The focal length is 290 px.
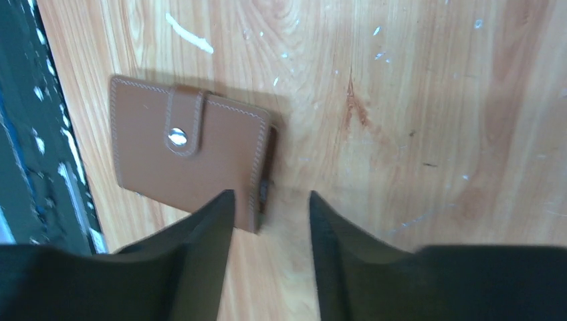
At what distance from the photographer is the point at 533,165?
0.426 feet

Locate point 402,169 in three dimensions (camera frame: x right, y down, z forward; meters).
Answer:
(0.063, 0.005, 0.149)

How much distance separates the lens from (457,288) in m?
0.031

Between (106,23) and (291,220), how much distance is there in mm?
165

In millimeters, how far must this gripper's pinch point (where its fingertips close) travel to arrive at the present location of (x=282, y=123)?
41

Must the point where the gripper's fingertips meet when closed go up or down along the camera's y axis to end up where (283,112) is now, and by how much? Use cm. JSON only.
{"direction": "up", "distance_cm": 4.5}

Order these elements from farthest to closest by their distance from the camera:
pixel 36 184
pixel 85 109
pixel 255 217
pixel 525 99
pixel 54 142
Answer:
pixel 36 184
pixel 54 142
pixel 85 109
pixel 255 217
pixel 525 99

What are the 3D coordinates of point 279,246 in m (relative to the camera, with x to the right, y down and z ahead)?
(-0.001, 0.058, 0.190)

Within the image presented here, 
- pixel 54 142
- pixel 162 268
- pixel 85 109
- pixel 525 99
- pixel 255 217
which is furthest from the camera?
pixel 54 142

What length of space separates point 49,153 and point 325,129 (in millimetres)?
225

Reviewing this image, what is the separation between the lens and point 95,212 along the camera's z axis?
237 mm

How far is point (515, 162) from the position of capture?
132 mm

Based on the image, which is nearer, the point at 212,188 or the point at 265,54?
the point at 265,54

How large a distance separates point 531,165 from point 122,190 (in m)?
0.253

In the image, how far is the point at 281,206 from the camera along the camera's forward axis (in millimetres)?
179

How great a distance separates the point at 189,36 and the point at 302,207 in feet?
0.387

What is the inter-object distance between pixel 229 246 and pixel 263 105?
0.077 meters

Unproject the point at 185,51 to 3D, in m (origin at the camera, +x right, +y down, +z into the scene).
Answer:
(-0.054, -0.061, 0.163)

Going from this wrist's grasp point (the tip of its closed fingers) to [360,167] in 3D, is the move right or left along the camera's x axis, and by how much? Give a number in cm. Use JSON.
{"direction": "right", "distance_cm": 4.9}

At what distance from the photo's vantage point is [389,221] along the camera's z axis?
16.1 cm

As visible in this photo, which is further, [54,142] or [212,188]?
[54,142]

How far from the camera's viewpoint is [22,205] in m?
0.259

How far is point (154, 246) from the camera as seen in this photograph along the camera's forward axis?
0.076 metres

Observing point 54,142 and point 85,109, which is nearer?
point 85,109

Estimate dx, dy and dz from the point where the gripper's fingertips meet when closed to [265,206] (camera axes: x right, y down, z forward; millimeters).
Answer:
(-4, 11, 34)

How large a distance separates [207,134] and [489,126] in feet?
0.454

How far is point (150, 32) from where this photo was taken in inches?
6.54
